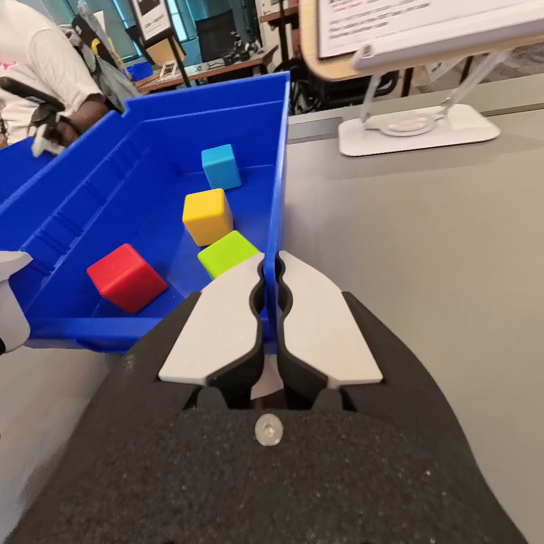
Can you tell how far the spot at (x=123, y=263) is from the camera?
19.8 centimeters
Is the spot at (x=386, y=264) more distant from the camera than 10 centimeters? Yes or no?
yes
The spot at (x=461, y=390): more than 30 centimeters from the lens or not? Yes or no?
no
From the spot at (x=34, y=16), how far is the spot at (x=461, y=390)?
144.9 centimeters
